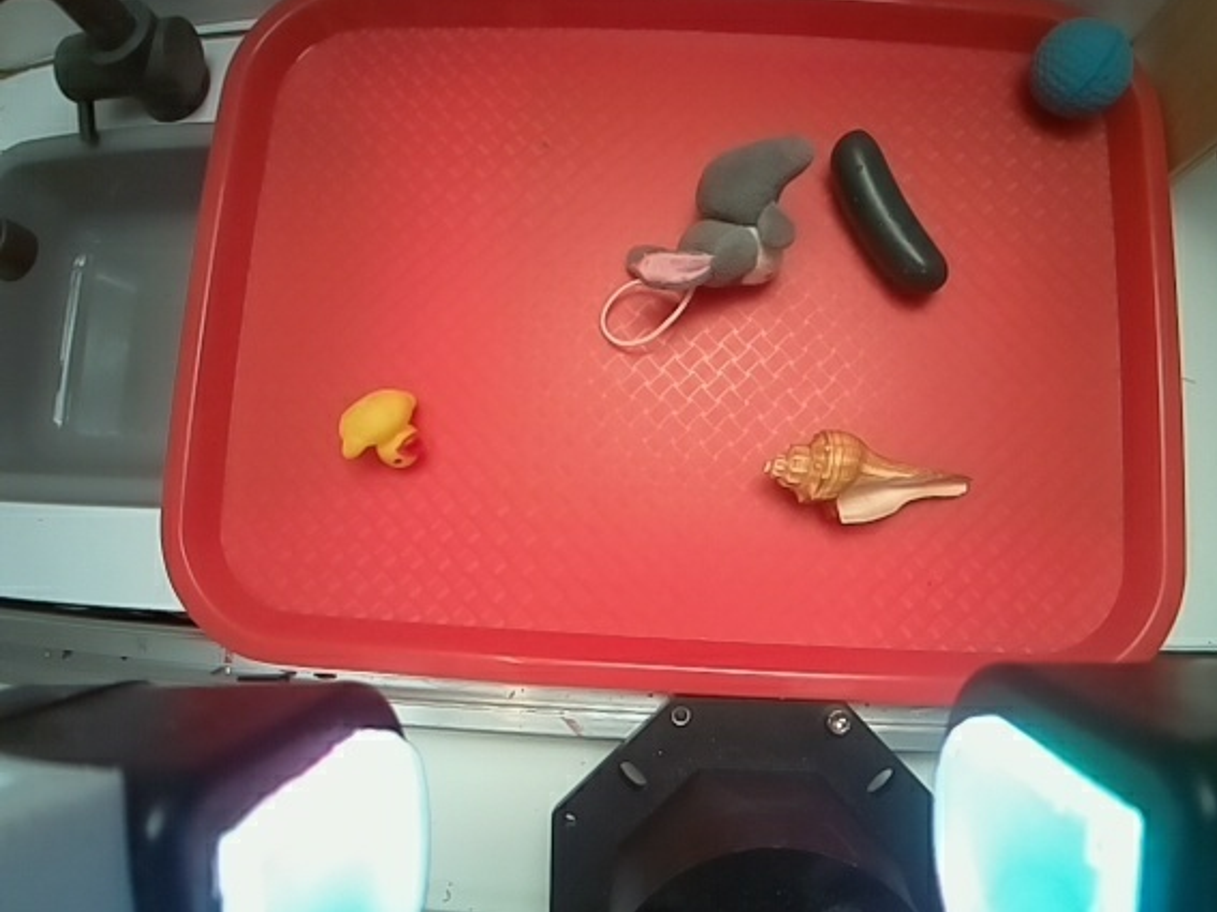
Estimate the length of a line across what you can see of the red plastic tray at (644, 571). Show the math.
Real size ≈ 42.3 cm
Edge pixels: (189, 309), (1177, 358)
Apparent size = √((1177 - 189)² + (358 - 309)²) = 989 px
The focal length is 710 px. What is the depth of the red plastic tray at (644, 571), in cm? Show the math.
Distance = focal length · real size / apparent size = 710 · 42.3 / 989 = 30.4 cm
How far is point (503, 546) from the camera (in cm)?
29.7
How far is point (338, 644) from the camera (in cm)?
28.2
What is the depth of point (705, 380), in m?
0.301
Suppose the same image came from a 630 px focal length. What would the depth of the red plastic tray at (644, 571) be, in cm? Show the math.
Distance = focal length · real size / apparent size = 630 · 42.3 / 989 = 26.9 cm
